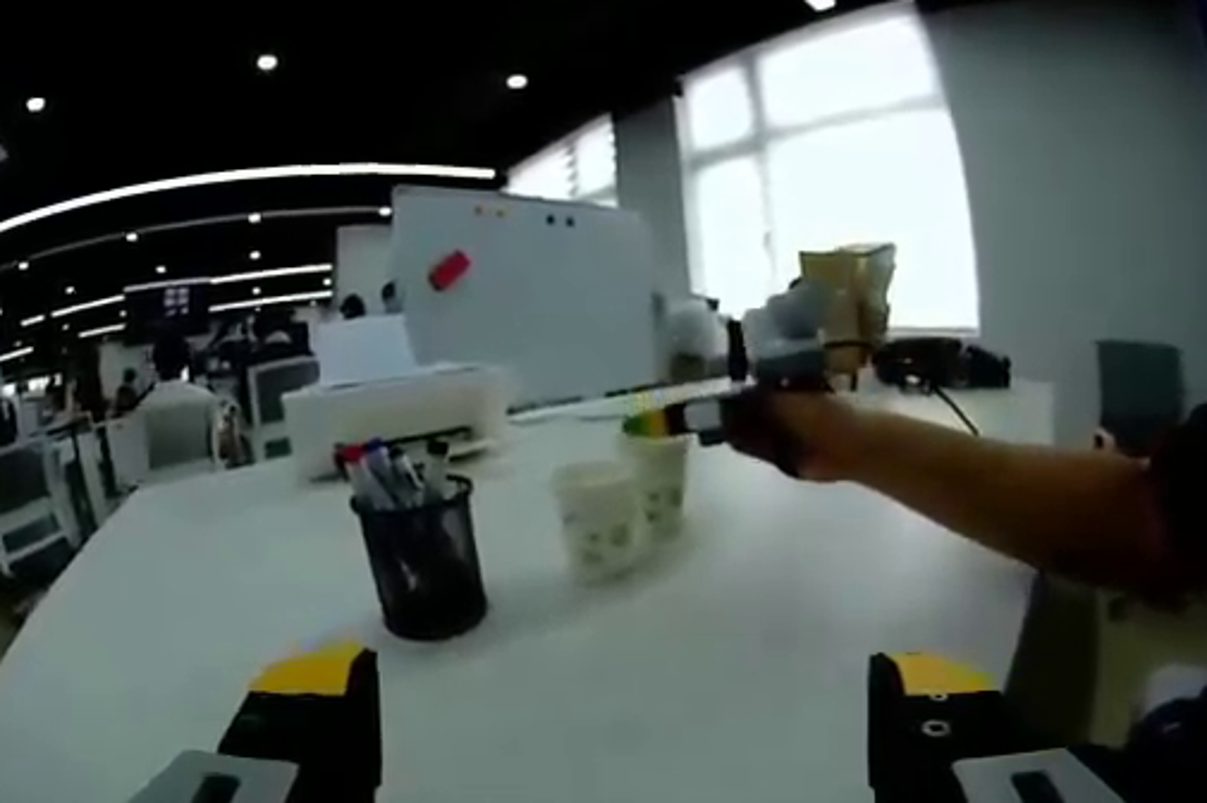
Operator: Which thirds line could the pen holder at pixel x=421, y=553 reach without crossing the centre of the frame: right or left?
Robot: left
Operator: Which image half, left or right, should the arm drop a lid in so it shares a side with the pen holder at pixel x=421, y=553?
Robot: left
Operator: Should the robot plan a wider path for the white paper cup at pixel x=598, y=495 than for the whiteboard at pixel x=550, y=302?
Robot: no
